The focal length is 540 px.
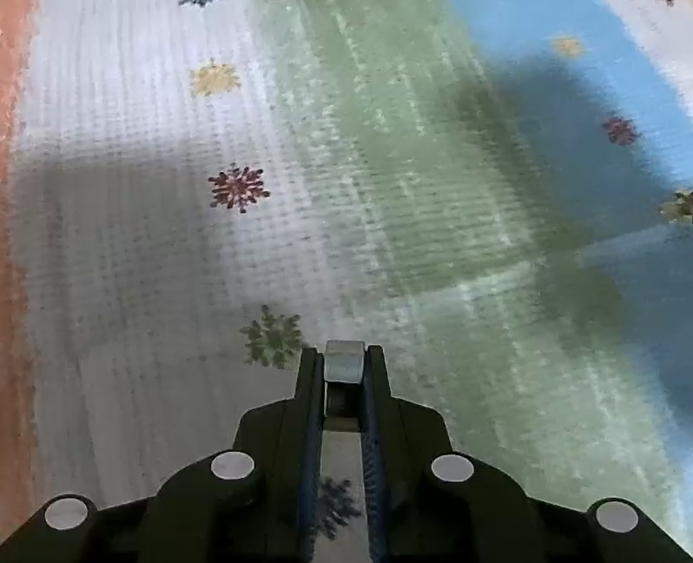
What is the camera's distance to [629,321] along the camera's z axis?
0.198 m

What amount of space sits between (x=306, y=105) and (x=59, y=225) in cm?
11.4

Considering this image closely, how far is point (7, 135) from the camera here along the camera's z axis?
0.634 ft

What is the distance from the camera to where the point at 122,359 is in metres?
0.168

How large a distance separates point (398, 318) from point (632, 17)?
10.79 inches

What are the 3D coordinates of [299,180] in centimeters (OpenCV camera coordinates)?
(-1.8, -3.9, 20.4)

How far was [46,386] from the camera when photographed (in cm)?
15.9

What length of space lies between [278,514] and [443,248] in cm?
14.5

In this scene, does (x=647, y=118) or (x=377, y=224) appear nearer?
(x=377, y=224)

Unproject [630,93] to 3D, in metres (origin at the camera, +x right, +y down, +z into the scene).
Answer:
(0.160, -0.102, 0.255)

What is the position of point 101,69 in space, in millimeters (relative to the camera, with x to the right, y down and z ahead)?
(-114, -96, 213)

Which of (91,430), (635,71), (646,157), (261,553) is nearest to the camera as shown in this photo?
(261,553)

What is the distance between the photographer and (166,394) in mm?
166

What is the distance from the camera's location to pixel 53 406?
157 mm

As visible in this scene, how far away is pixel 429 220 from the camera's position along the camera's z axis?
205mm

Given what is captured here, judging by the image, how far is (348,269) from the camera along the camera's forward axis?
19.2 centimetres

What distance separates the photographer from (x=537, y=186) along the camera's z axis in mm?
220

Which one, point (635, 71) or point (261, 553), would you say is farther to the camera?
point (635, 71)

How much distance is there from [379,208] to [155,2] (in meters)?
0.162

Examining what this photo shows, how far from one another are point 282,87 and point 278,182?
0.169 ft

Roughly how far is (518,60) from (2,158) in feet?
0.833

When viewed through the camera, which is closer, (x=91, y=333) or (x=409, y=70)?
(x=91, y=333)

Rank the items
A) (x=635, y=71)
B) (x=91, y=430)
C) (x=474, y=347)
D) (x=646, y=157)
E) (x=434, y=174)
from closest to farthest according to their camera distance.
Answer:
(x=91, y=430), (x=474, y=347), (x=434, y=174), (x=646, y=157), (x=635, y=71)
